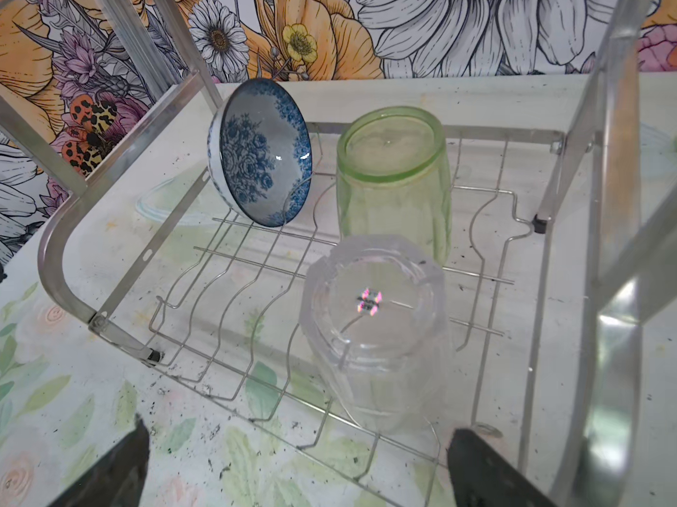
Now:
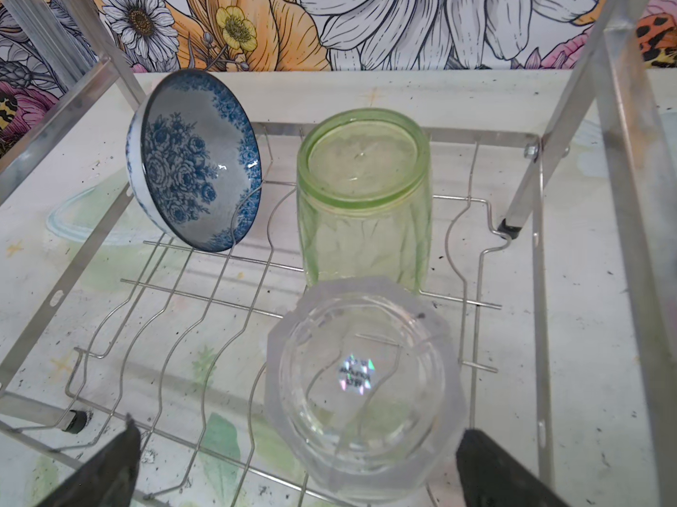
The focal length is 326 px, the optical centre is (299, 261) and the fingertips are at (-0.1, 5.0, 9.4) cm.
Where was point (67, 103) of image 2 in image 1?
[165, 106]
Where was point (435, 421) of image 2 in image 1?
[425, 338]
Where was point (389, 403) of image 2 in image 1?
[390, 321]
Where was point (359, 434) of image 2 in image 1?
[366, 339]
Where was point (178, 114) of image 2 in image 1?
[247, 115]
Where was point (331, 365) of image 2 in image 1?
[351, 296]
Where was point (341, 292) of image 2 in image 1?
[363, 239]
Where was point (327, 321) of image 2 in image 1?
[351, 260]
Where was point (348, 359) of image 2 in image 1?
[364, 292]
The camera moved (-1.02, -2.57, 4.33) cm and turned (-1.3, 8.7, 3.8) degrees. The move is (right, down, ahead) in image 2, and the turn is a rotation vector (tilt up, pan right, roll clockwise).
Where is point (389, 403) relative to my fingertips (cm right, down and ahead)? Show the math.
In image 1: (390, 321)
Lens distortion: small
Corrected for the turn = (390, 321) rotated by (1.3, -8.7, -3.8) degrees = (342, 307)
Parallax in y = 307 − 403 = -96 px
Pixels from centre = 307 − 261 = 46 px
Depth = (focal length × move down − pixels from centre × move ahead) ÷ parallax = (326 × (-2.57) − 46 × 4.33) ÷ (-96) = (-837.82 − 199.18) ÷ (-96) = -1037 ÷ (-96) = 10.8 cm
Right of the camera ≈ 3.0 cm
Down from the camera ≈ 4.4 cm
Offset = (right, down, depth) − fingertips = (3.0, 4.4, 10.8) − (-0.1, 5.0, 9.4) = (3.1, -0.6, 1.4) cm
If I closed now, would that point be between the fingertips? maybe
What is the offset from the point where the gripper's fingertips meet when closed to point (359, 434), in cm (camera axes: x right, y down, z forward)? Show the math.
In image 1: (366, 339)
Lens distortion: small
Corrected for the turn = (366, 339) rotated by (1.3, -8.7, -3.8) degrees = (320, 327)
Parallax in y = 327 − 434 = -107 px
Pixels from centre = 327 − 261 = 66 px
Depth = (focal length × move down − pixels from centre × move ahead) ÷ parallax = (326 × (-2.57) − 66 × 4.33) ÷ (-107) = (-837.82 − 285.78) ÷ (-107) = -1123.6 ÷ (-107) = 10.5 cm
Right of the camera ≈ 1.9 cm
Down from the camera ≈ 5.2 cm
Offset = (right, down, depth) − fingertips = (1.9, 5.2, 10.5) − (-0.1, 5.0, 9.4) = (2.0, 0.2, 1.1) cm
If I closed now, would that point be between the fingertips? maybe
